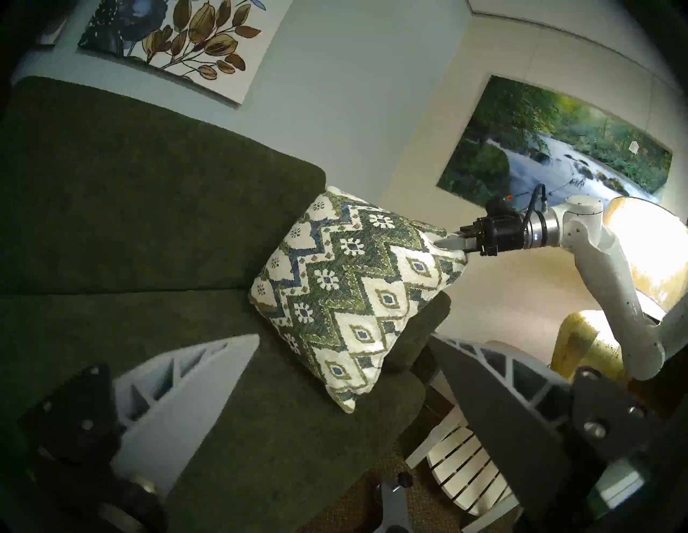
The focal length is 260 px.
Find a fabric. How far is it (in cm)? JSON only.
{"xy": [125, 195], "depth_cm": 48.8}
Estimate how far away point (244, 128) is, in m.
0.990
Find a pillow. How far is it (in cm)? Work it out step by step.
Location: (354, 269)
Endpoints: (296, 354), (402, 217)
Size in the image = sqrt((402 - 296)^2 + (354 - 217)^2) = 173 px
Real size ≈ 37.5 cm
Distance from the camera = focal length * real size / size in the image = 260 * 37.5 / 173 = 56.4 cm
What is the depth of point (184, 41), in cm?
65.1
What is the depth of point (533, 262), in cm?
132.9
